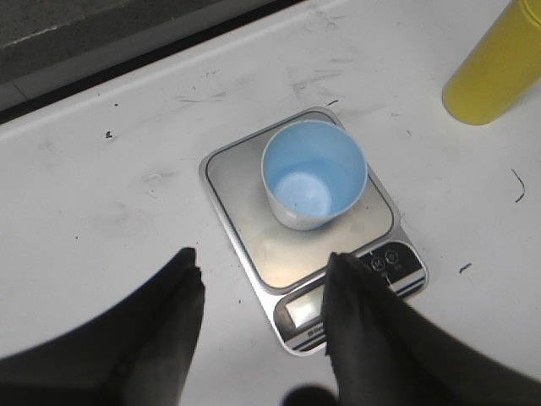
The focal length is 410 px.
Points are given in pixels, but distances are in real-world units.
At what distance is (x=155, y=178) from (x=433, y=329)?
36.6 centimetres

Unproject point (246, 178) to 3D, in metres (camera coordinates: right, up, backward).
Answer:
(-0.022, 0.005, -0.374)

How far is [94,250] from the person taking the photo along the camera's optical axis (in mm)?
385

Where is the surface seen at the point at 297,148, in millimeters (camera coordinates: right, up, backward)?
(21, 29, -332)

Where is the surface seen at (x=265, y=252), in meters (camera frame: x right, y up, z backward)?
(-0.005, -0.058, -0.354)

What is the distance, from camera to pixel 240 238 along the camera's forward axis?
0.358 m

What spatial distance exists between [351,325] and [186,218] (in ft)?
1.039

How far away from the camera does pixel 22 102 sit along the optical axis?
43.1cm

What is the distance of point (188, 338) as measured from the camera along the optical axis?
10.4 centimetres

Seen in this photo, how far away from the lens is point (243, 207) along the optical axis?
366mm

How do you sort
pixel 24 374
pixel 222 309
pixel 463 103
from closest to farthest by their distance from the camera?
pixel 24 374
pixel 222 309
pixel 463 103

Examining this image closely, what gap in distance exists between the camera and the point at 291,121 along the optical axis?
398mm

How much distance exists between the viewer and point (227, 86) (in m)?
0.455

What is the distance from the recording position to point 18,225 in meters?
0.391

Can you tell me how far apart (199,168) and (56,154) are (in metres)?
0.143

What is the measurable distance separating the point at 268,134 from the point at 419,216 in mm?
170

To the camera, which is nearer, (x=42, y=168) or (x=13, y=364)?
(x=13, y=364)

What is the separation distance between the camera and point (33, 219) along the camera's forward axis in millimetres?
394

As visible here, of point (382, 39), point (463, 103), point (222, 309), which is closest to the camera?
point (222, 309)

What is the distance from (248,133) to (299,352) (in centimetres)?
21.8

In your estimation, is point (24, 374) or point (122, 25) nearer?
point (24, 374)

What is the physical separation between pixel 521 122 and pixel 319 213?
26.5 cm

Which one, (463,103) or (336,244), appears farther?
(463,103)
